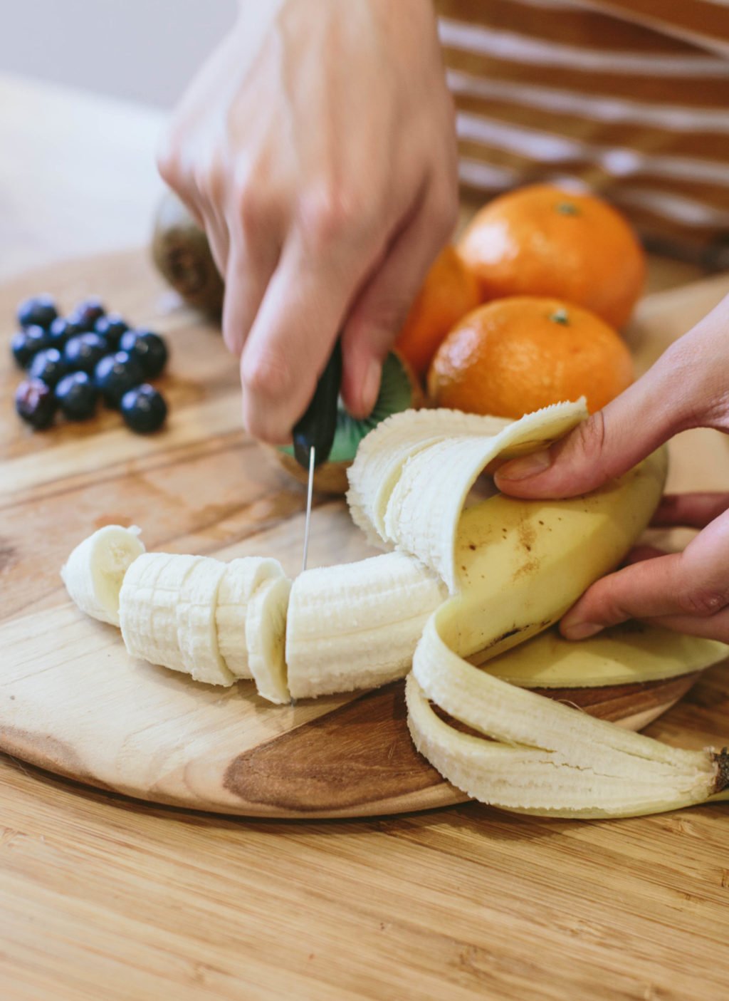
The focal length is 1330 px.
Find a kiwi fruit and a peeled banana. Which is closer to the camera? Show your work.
Kiwi fruit: at (356, 429), depth ≈ 45.2 cm
Peeled banana: at (101, 571), depth ≈ 40.5 cm
Comparison: 40.5 < 45.2
Answer: peeled banana
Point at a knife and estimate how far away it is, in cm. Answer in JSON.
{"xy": [319, 427], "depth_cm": 41.3}
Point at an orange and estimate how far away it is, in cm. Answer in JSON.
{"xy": [528, 358], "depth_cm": 43.9}
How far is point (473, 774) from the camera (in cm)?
36.9
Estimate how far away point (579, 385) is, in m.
0.438
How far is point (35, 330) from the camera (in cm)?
51.8
